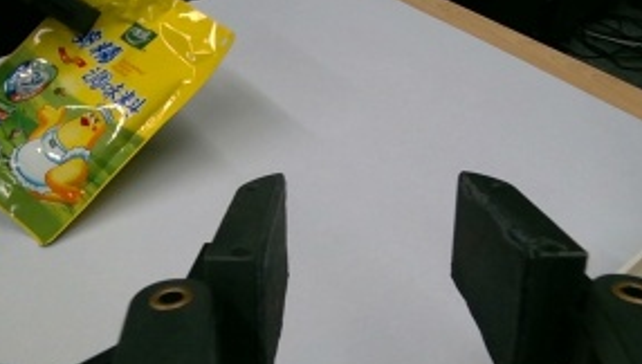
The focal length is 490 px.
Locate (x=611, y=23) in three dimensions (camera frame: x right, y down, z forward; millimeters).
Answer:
(1166, -635, 1918)

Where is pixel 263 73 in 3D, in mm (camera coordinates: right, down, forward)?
(-56, -106, 477)

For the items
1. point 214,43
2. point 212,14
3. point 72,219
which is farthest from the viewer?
point 212,14

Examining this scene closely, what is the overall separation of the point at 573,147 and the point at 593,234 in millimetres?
90

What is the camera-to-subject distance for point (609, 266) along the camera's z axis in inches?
12.03

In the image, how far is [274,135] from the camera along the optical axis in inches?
16.15

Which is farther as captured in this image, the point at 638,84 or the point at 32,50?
the point at 638,84

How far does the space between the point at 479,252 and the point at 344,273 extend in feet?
0.752

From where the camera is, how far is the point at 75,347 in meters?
0.282

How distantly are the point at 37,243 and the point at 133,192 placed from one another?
0.072 metres

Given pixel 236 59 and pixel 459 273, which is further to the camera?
pixel 236 59

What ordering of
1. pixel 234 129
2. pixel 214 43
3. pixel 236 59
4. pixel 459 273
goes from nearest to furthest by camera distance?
pixel 459 273, pixel 214 43, pixel 234 129, pixel 236 59

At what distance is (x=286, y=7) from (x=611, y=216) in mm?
413

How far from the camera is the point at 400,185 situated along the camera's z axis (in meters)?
0.364

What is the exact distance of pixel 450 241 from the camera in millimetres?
325

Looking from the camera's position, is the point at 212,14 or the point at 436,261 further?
the point at 212,14

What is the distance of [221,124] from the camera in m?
0.422

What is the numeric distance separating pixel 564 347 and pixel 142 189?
0.343 metres

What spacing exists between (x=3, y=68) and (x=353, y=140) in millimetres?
285

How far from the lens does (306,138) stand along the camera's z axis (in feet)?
1.331

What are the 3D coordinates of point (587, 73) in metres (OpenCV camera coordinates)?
(0.273, -0.112, 0.493)

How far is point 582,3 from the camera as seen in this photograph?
5.669ft

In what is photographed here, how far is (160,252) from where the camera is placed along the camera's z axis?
32.8 centimetres
